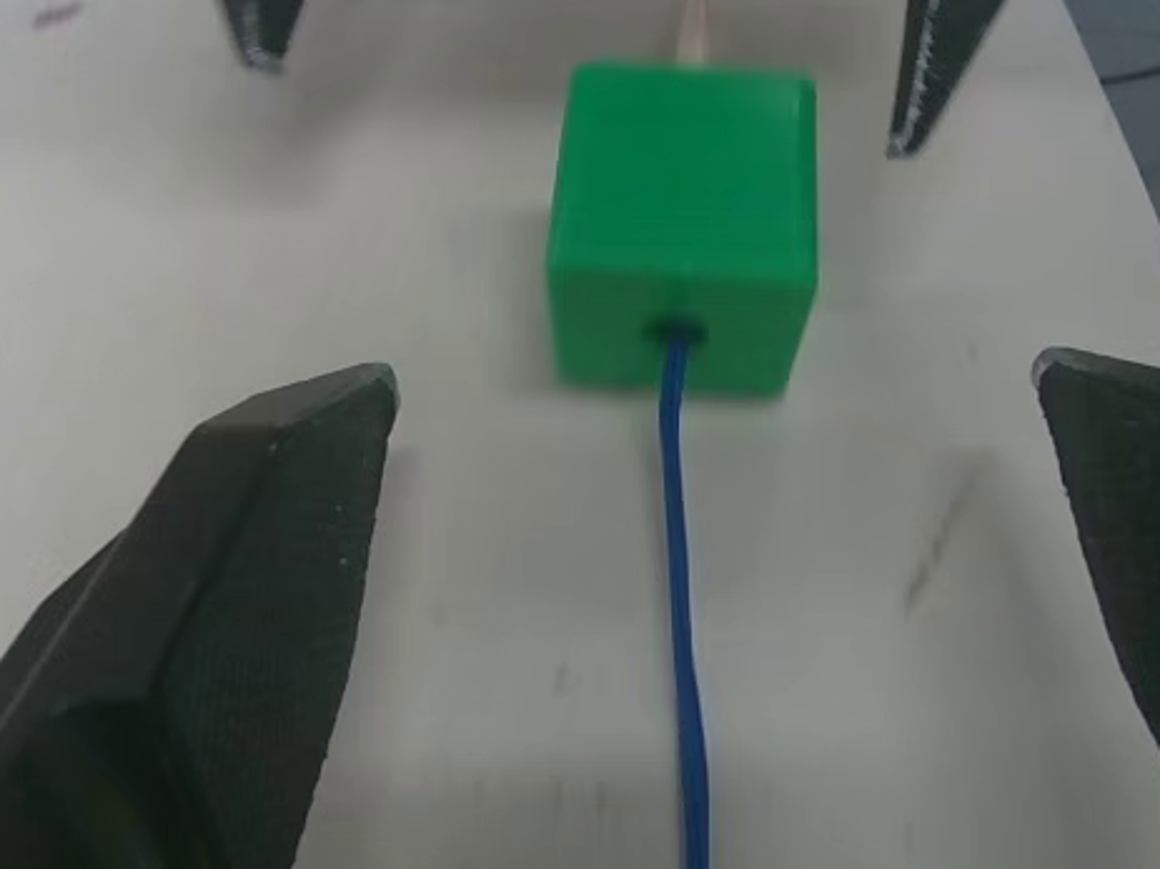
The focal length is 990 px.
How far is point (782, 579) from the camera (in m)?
0.111
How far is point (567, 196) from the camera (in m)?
0.107
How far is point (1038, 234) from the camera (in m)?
0.138
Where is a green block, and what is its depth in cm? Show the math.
Location: (687, 164)
Opposite edges: (553, 221), (815, 235)
Apparent span = √((815 - 553)² + (235 - 221)²) = 262 px
True span ≈ 2.8 cm
Distance from the camera = focal length × true span / apparent span = 990 × 2.8 / 262 = 10.6 cm
